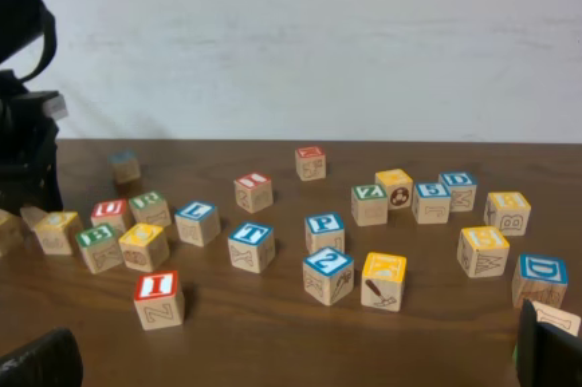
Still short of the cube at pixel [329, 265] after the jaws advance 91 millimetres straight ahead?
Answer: Yes.
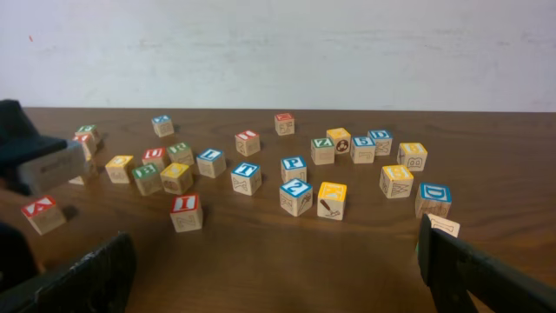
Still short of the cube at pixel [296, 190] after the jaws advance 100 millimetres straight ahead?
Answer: Yes.
